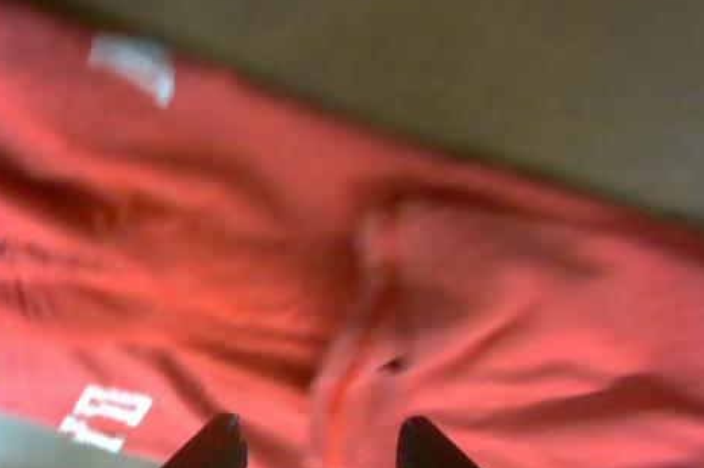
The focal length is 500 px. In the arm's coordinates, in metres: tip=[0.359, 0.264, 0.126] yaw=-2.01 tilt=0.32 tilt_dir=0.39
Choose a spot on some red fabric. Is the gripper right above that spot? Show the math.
Red fabric: pixel (206, 252)
Going straight down, the gripper lands at: (387, 286)
Error right in the picture ~ -0.082 m
Error up in the picture ~ 0.010 m
Picture right, in the arm's axes = (cos(yaw), sin(yaw)) = (cos(-2.01), sin(-2.01)) = (-0.425, -0.905)
Picture up, in the arm's axes = (-sin(yaw), cos(yaw)) = (0.905, -0.425)
Move = error right * picture right + error up * picture up = -0.082 * (-0.425, -0.905) + 0.010 * (0.905, -0.425) = (0.044, 0.070) m
New position = tip + move = (0.359, 0.264) + (0.044, 0.070) = (0.403, 0.334) m
Length of the move = sqrt(0.044**2 + 0.070**2) = 0.083 m
Lined up (within 0.02 m)? 0.083 >= 0.02, so no
